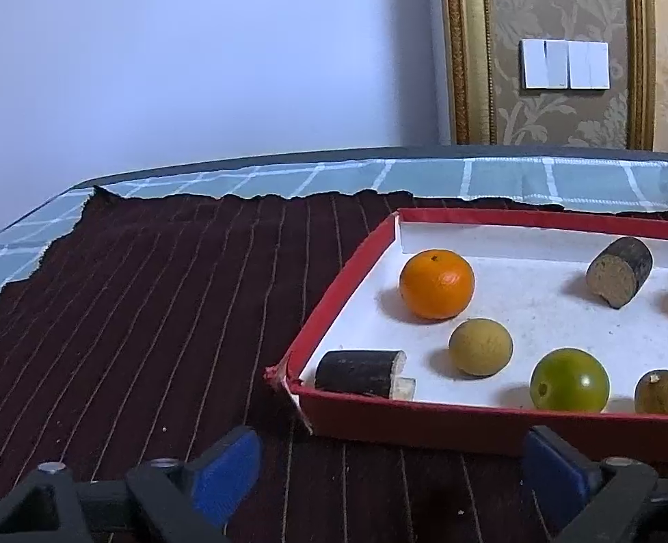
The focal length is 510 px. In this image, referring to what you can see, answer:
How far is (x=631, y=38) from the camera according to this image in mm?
760

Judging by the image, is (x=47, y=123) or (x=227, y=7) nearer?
(x=227, y=7)

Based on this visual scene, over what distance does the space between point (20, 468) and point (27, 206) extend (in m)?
0.954

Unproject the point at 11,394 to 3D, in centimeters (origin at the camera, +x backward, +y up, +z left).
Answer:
(-28.1, -7.4, 21.3)

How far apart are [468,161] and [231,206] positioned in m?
0.263

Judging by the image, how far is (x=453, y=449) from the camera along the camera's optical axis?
200 millimetres

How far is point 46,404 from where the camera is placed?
269 millimetres

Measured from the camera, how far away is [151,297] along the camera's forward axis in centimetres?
37.2

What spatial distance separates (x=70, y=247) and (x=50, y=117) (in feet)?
1.935

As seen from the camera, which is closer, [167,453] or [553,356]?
[553,356]

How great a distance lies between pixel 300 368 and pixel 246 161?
55.2cm

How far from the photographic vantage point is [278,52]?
2.872 ft

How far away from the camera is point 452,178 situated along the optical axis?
1.731 ft

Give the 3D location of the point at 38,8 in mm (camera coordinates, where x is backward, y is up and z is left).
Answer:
(-813, 535, 607)

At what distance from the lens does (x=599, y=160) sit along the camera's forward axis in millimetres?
522

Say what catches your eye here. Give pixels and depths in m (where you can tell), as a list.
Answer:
- dark maroon striped cloth [124,336]: 0.328 m
- pale blue checked cloth [329,178]

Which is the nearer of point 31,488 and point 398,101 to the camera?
point 31,488

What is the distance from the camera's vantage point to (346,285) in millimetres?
283
